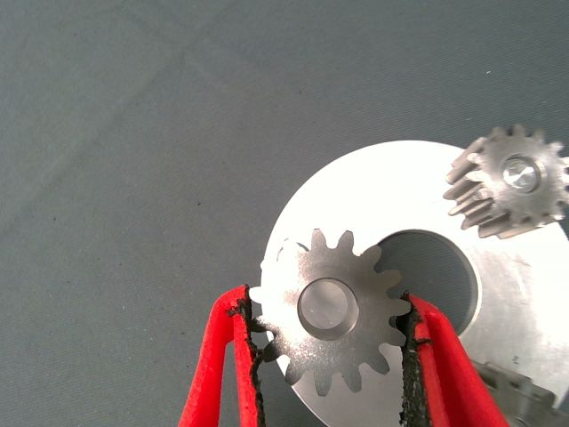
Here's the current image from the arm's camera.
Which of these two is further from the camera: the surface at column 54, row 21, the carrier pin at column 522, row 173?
The surface at column 54, row 21

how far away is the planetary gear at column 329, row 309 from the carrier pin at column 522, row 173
9.5 centimetres

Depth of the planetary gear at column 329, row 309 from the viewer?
8.4 centimetres

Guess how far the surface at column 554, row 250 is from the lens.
14.6 centimetres

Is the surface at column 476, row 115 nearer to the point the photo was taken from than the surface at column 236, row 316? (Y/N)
N

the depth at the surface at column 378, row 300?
8.4 centimetres

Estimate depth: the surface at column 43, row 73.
19.0 centimetres

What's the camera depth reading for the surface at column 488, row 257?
14.7 centimetres

